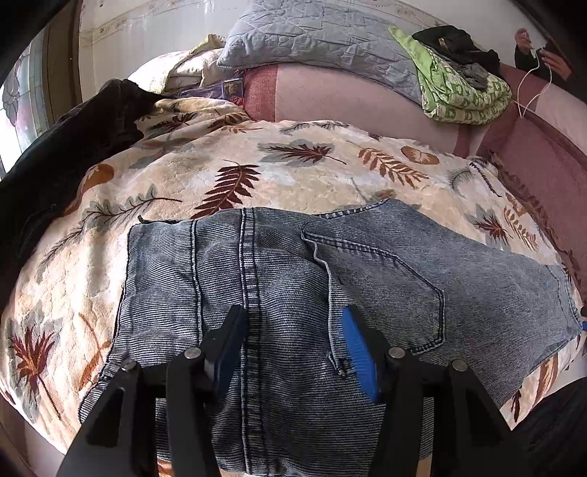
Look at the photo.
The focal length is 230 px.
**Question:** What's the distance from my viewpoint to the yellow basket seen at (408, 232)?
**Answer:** I don't see the yellow basket anywhere in the frame.

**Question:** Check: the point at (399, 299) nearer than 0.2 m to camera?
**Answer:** Yes.

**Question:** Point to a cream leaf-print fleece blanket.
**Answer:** (294, 177)

